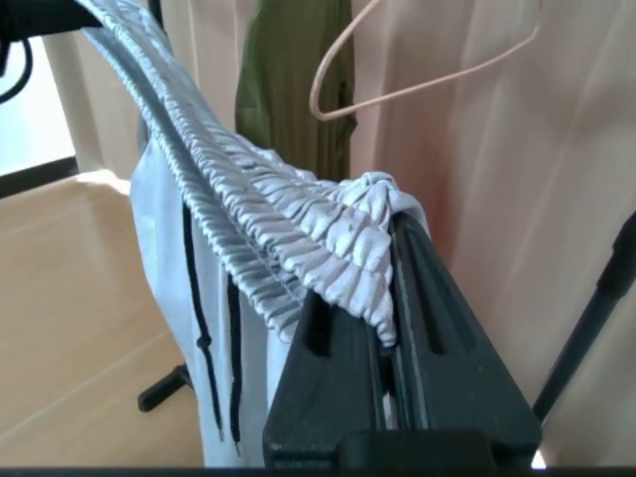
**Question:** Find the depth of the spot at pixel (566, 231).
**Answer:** The spot at pixel (566, 231) lies at roughly 62 centimeters from the camera.

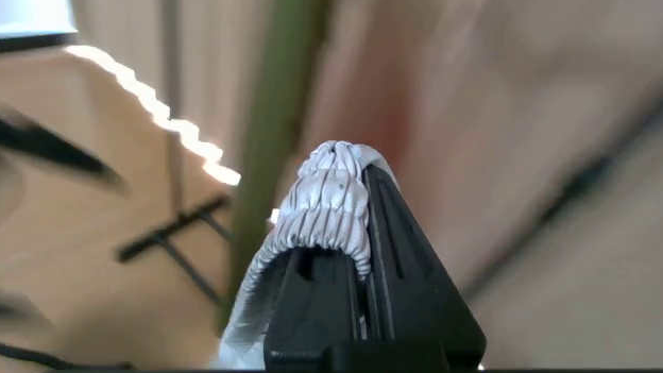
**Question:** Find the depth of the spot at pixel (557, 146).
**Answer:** The spot at pixel (557, 146) lies at roughly 56 centimeters from the camera.

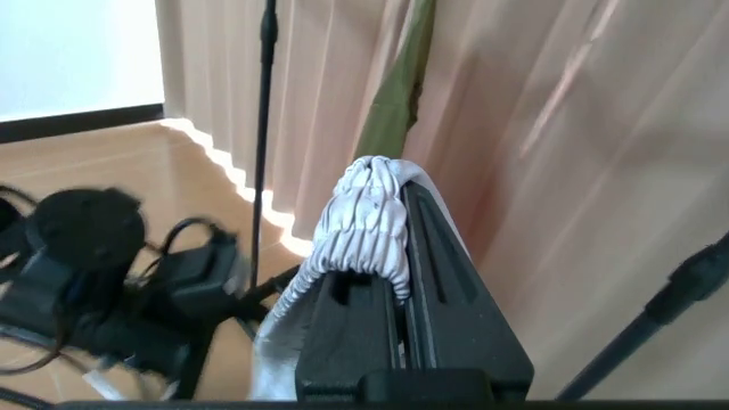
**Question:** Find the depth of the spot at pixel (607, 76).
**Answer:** The spot at pixel (607, 76) lies at roughly 52 centimeters from the camera.

